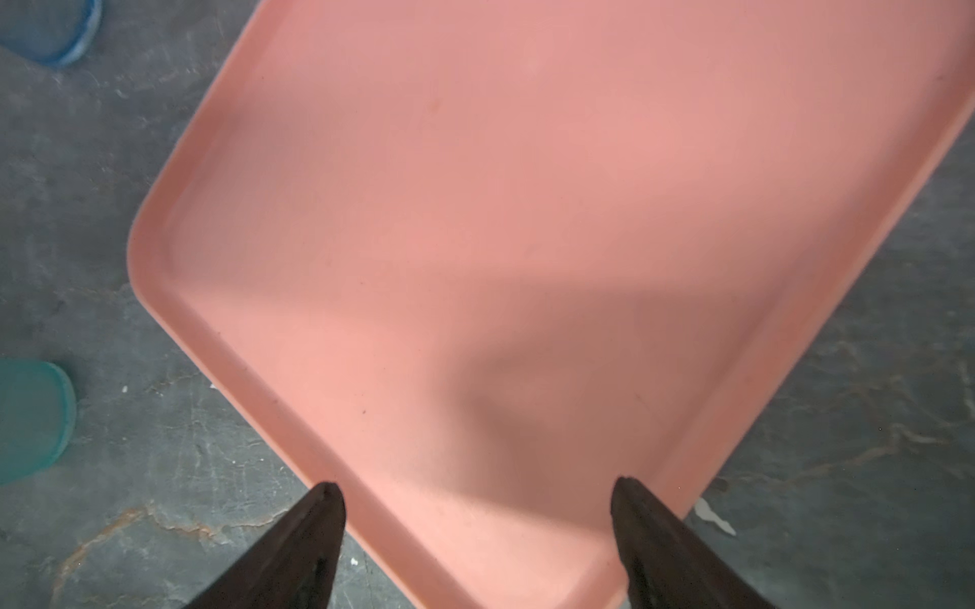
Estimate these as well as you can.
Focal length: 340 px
Aligning the fingers with the salmon-pink tray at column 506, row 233, as seen in the wrist camera, takes a vertical move of 1.8 inches up.
The approach depth from the fingertips to the salmon-pink tray is about 3.1 inches.
To center on the salmon-pink tray, the arm must translate right.
